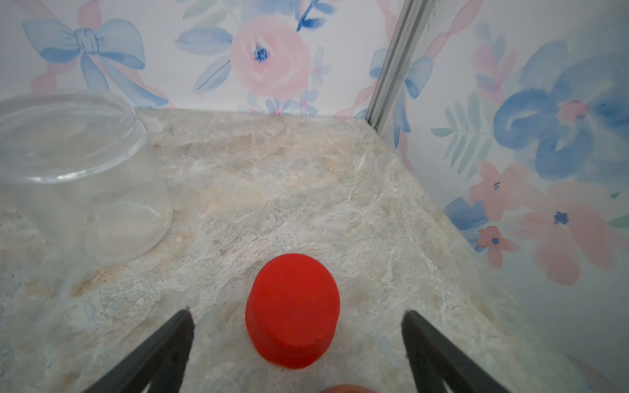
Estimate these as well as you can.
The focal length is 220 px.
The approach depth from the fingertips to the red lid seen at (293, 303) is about 4.4 centimetres.
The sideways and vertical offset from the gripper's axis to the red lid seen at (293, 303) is 0.6 centimetres to the left and 4.3 centimetres down.
